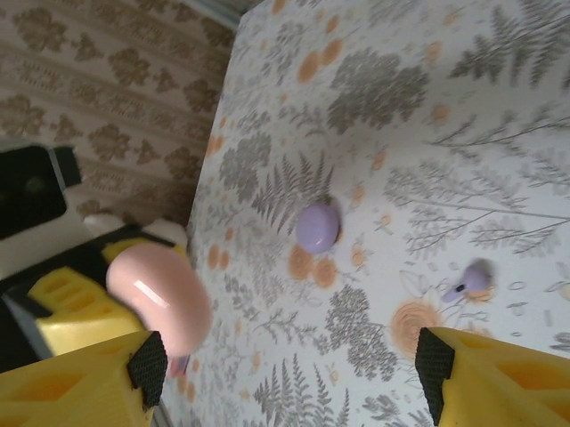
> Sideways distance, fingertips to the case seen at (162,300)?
left by 1.8 inches
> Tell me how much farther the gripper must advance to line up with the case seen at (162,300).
roughly 1.3 inches
